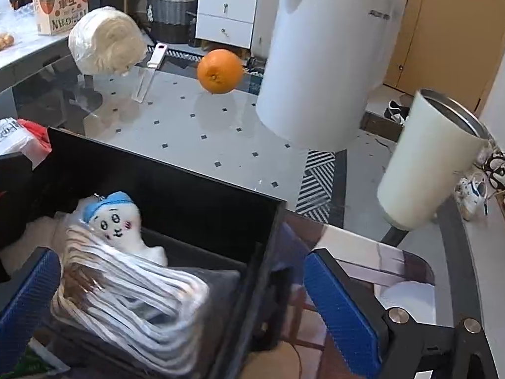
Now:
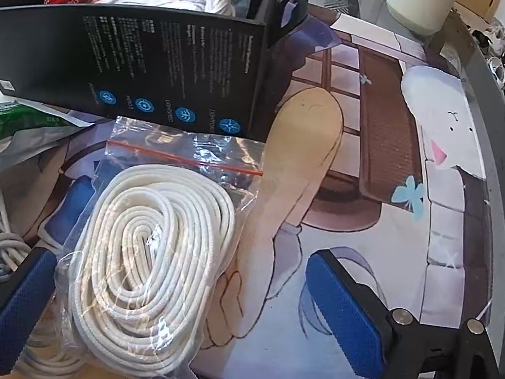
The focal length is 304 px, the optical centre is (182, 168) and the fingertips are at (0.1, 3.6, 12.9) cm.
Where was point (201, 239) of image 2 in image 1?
out of view
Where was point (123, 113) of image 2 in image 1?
[96, 369]
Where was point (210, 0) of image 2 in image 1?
[185, 306]
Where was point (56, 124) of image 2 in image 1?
[36, 371]
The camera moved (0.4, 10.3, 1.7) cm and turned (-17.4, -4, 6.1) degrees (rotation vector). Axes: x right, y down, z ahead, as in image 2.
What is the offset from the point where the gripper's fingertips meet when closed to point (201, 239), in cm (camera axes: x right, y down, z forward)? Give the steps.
Match in image 1: out of view, so can't triangulate
Estimated depth ≈ 10.9 cm
Right of the camera = (x - centre x) * depth / focal length = (201 - 182) * 10.9 / 304 = 0.7 cm
Down from the camera = (y - centre y) * depth / focal length = (239 - 168) * 10.9 / 304 = 2.5 cm
From the fingertips = (right, down, depth) - fingertips = (0.7, 2.5, 10.9) - (0.1, 3.6, 12.9) = (0.6, -1.1, -2.0) cm
If I closed now, would that point be between the fingertips? maybe
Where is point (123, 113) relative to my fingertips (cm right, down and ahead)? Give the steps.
Match in image 1: (96, 369)
Lens distortion: too large to triangulate
Estimated depth ≈ 16.0 cm
Right of the camera = (x - centre x) * depth / focal length = (123 - 182) * 16.0 / 304 = -3.1 cm
Down from the camera = (y - centre y) * depth / focal length = (113 - 168) * 16.0 / 304 = -2.9 cm
From the fingertips = (right, down, depth) - fingertips = (-3.1, -2.9, 16.0) - (0.1, 3.6, 12.9) = (-3.2, -6.5, 3.1) cm
If I closed now, would that point be between the fingertips? no
